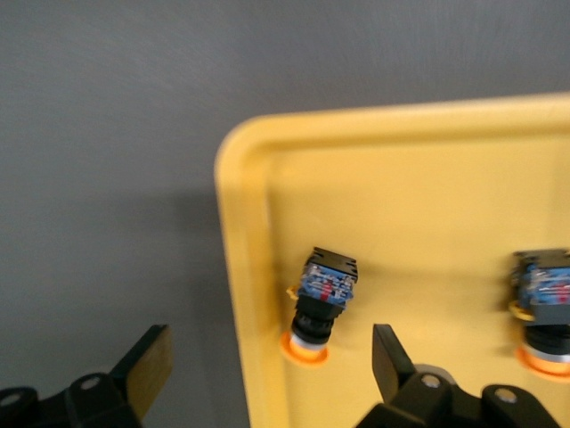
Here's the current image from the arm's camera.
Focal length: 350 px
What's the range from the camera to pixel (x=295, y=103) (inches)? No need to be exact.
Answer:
around 9 inches
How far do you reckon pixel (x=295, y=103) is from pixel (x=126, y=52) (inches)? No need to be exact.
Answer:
around 5 inches
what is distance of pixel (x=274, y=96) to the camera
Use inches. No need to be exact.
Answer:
around 9 inches
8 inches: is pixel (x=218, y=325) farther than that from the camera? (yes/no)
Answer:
yes
